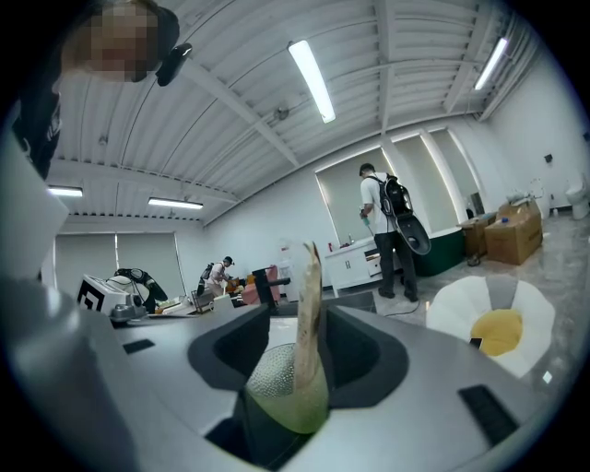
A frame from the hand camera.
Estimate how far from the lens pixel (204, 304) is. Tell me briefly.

About 3.47 meters.

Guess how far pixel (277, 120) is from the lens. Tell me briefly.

Maybe 1.81 meters.

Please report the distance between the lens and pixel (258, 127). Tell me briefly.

Around 1.64 meters.

